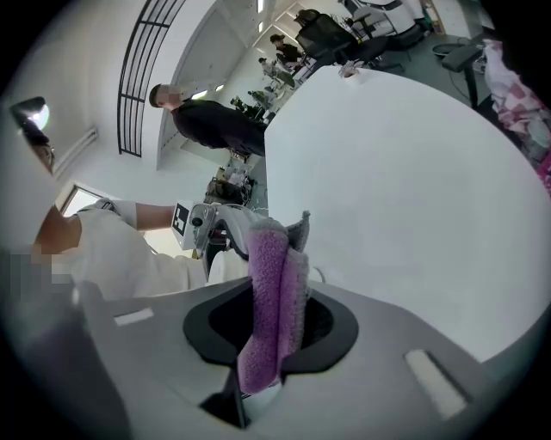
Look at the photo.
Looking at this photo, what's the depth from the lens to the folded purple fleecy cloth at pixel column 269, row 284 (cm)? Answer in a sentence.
The folded purple fleecy cloth at pixel column 269, row 284 lies at roughly 7.3 centimetres from the camera.
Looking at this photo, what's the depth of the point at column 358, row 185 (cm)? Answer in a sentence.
The point at column 358, row 185 lies at roughly 23.2 centimetres from the camera.
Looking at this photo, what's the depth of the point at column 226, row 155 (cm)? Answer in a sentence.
The point at column 226, row 155 lies at roughly 464.5 centimetres from the camera.
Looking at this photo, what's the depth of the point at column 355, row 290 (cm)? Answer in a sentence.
The point at column 355, row 290 lies at roughly 17.8 centimetres from the camera.
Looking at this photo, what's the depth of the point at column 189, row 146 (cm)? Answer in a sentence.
The point at column 189, row 146 lies at roughly 389.4 centimetres from the camera.
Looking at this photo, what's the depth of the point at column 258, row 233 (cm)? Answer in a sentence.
The point at column 258, row 233 lies at roughly 8.1 centimetres from the camera.
